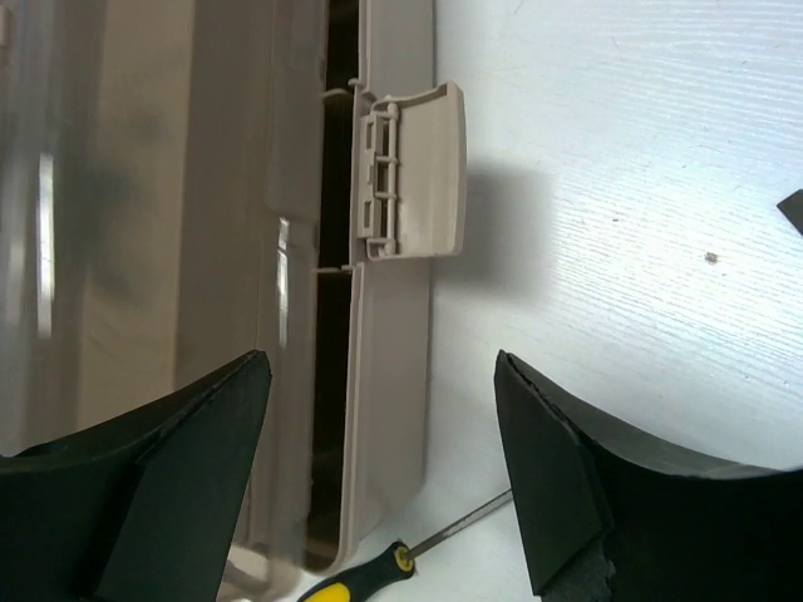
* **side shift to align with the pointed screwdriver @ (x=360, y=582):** Left by 2 centimetres
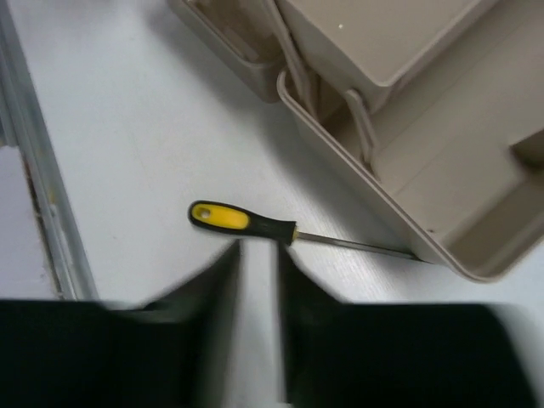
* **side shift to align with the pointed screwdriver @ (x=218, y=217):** Left by 5 centimetres
